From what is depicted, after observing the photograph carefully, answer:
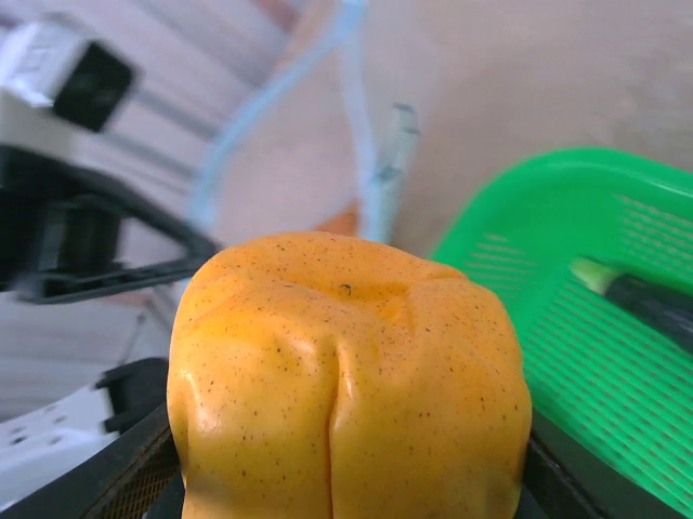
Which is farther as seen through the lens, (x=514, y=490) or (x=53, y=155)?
(x=53, y=155)

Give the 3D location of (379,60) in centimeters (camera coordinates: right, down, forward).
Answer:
(4.2, -23.5, 50.5)

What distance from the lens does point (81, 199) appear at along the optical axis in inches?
7.55

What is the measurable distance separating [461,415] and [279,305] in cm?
3.5

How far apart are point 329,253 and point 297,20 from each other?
73.1 centimetres

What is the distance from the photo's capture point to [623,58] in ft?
1.078

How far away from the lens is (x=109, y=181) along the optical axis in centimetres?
19.8

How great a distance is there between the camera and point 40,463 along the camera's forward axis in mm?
336

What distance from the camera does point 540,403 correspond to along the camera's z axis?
0.299 metres

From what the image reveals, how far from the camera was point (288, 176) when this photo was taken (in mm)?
557

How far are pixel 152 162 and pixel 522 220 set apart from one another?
0.558 meters

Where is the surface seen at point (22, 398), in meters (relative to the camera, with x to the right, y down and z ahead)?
(-0.489, 0.216, 0.643)

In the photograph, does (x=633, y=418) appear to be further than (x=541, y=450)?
Yes

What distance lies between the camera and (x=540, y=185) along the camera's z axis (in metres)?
0.256

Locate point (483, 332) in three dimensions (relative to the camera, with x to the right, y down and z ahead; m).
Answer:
(0.025, 0.014, 0.078)

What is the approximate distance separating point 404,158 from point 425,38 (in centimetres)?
14.5

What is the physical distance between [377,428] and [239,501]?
0.025m

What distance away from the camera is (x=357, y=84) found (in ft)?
1.698

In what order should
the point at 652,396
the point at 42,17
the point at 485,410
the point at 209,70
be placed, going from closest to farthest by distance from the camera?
the point at 485,410
the point at 42,17
the point at 652,396
the point at 209,70

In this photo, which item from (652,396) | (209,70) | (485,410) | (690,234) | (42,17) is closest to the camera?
(485,410)

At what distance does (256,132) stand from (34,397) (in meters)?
0.533

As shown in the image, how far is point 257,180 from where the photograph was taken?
601 mm

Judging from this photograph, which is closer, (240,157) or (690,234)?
(690,234)
